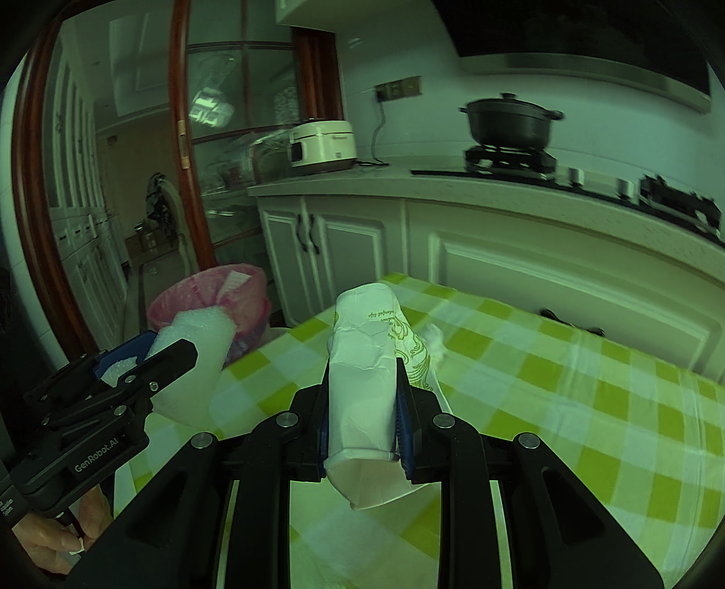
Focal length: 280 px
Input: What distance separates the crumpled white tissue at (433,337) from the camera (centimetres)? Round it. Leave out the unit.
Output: 32
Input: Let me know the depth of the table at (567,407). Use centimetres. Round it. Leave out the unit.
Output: 24
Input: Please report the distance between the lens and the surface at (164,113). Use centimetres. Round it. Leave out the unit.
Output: 311
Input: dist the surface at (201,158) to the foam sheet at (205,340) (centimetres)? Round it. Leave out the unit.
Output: 116
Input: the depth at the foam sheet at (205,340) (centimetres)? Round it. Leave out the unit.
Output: 16
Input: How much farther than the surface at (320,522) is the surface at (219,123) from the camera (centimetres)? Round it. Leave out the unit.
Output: 75
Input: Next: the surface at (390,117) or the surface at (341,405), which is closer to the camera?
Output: surface at (341,405)
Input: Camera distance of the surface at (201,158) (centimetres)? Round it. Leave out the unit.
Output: 93
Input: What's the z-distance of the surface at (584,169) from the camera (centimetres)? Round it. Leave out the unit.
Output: 61
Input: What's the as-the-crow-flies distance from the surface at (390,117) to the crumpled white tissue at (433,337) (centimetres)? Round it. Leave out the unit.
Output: 112
